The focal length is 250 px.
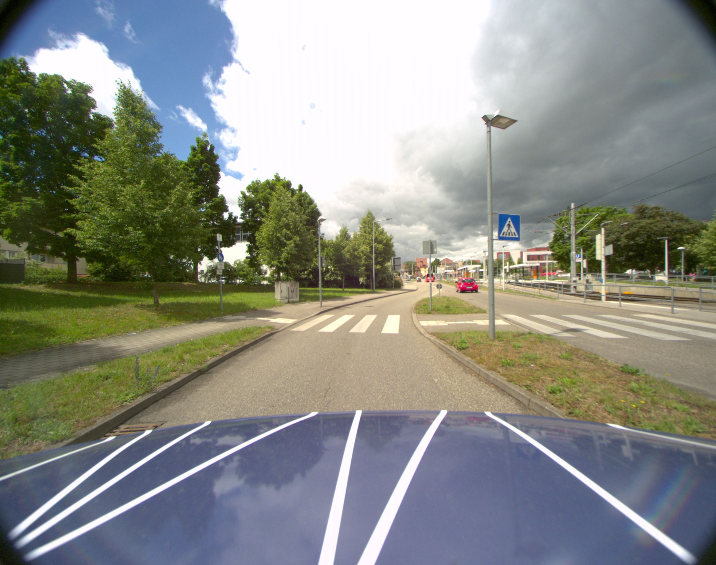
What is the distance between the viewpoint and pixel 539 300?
52.0 ft

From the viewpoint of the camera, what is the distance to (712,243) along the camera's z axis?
73.3 ft

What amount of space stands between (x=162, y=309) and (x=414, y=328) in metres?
10.1

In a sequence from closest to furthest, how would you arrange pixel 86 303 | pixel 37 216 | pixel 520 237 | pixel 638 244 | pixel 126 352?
pixel 520 237
pixel 126 352
pixel 86 303
pixel 37 216
pixel 638 244

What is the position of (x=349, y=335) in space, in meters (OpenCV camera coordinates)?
(-0.31, 1.55, 7.76)

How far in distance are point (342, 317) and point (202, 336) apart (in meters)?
5.62

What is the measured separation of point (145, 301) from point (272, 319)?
313 inches

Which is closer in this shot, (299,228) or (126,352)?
(126,352)

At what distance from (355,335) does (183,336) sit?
17.2 ft

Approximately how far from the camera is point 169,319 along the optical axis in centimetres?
921

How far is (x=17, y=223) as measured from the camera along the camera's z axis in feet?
42.2

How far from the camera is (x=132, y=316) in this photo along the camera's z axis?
8.82m

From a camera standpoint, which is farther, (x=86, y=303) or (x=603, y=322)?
(x=86, y=303)

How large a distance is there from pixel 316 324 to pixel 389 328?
302cm

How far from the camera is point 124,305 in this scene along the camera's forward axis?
11.2 meters

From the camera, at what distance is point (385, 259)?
31873mm

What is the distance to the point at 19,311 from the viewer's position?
8.72m

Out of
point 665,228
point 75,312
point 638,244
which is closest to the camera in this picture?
point 75,312

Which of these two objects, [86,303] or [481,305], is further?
[481,305]

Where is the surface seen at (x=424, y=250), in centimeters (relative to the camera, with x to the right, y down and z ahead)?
(282, -153, 1090)

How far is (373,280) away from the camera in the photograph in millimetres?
35090

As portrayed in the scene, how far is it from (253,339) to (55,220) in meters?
17.8

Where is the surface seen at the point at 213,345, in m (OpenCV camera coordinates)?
(-3.62, 1.49, 6.25)
